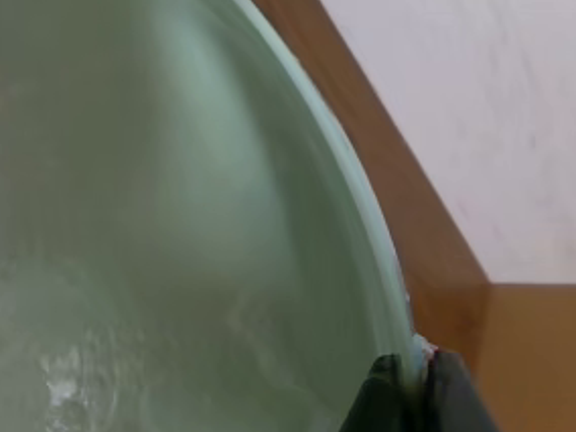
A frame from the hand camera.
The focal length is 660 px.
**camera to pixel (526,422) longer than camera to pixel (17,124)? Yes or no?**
yes

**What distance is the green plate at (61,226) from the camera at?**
Depth: 116 mm.

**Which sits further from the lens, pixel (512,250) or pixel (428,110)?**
Pixel (512,250) is the farther one.

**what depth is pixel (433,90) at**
Roughly 617 mm.

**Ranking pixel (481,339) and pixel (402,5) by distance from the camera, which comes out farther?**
Pixel (481,339) is deeper.

